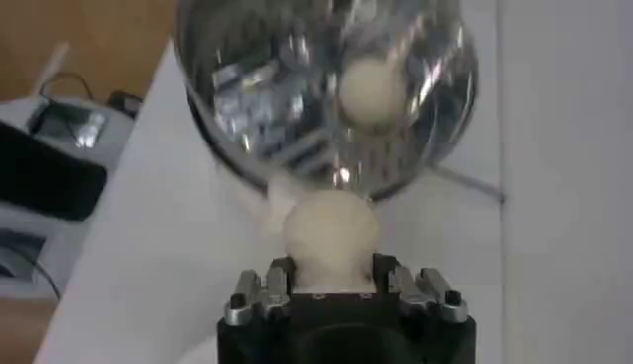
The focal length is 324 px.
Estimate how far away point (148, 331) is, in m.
0.387
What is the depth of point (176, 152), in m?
0.467
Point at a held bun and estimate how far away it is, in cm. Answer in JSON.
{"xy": [330, 233], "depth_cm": 18.4}
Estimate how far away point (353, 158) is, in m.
0.346
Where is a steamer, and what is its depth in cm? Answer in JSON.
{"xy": [248, 119], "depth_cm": 33.5}
